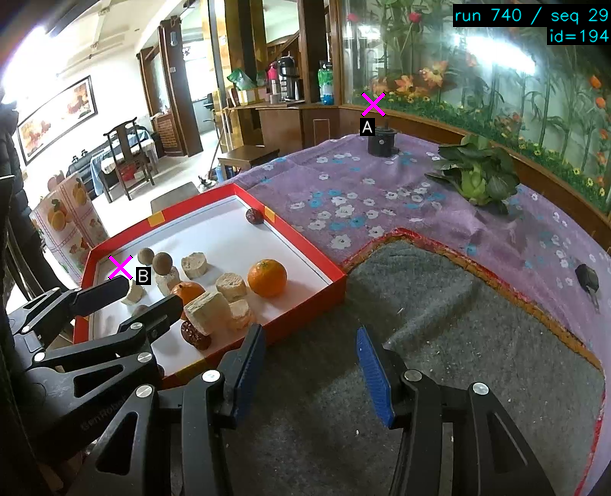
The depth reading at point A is one thousand one hundred thirteen millimetres.
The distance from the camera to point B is two hundred fifty-one millimetres.
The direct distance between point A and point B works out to one thousand four hundred seventy-one millimetres.
